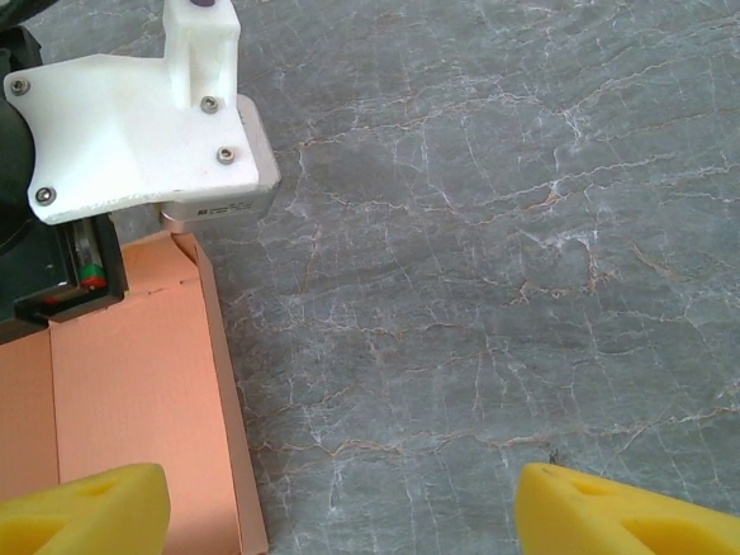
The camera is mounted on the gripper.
Find: distance between gripper tips and the box near [133, 394]. No need to be exact.
From the fingertips, the distance to the box near [133, 394] comes to 8 in.
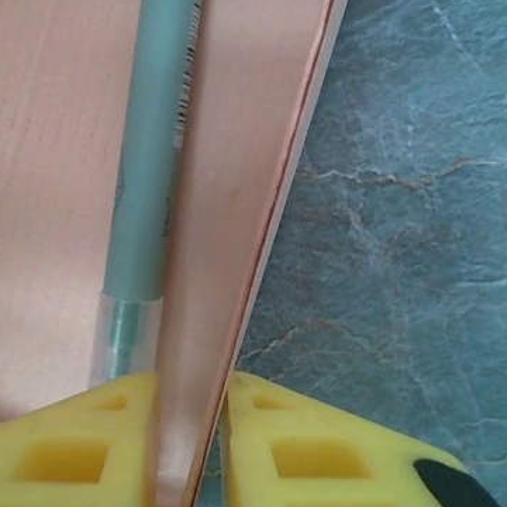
Find: distance between gripper tips and the green pen near [162, 97]. No need to be exact.
From the fingertips, the distance to the green pen near [162, 97] comes to 2 in.
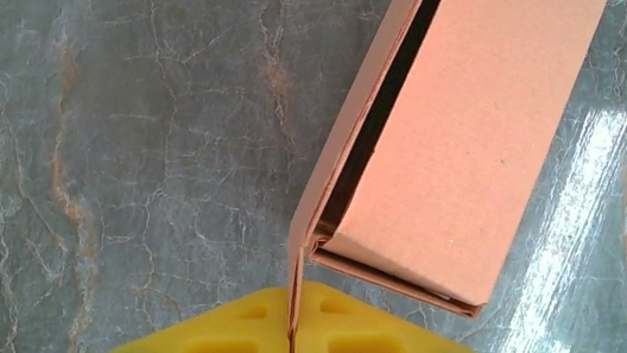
Find: distance between gripper tips and the paper box near [504, 62]. No need to be exact.
From the fingertips, the distance to the paper box near [504, 62] comes to 3 in.
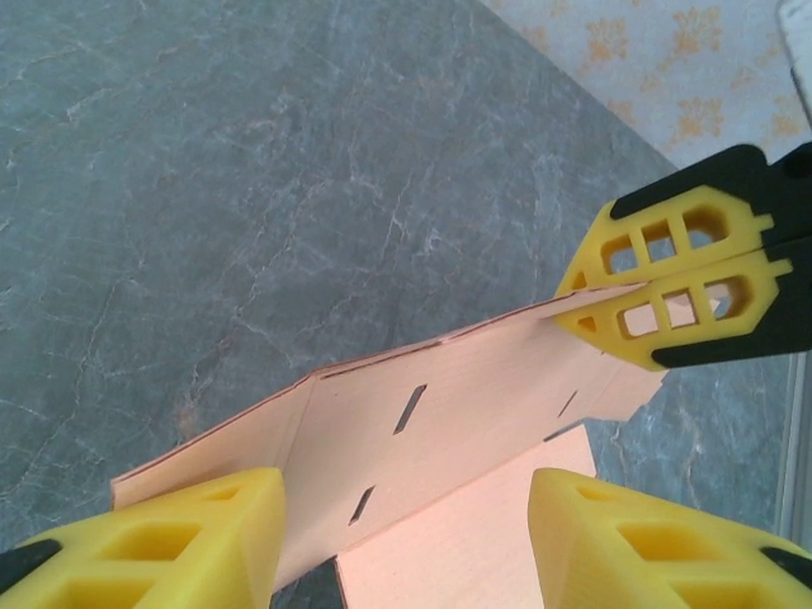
Find: distance between gripper tips and the card near [406, 527]. No need to be exact.
From the fingertips, the distance to the card near [406, 527] comes to 5 in.
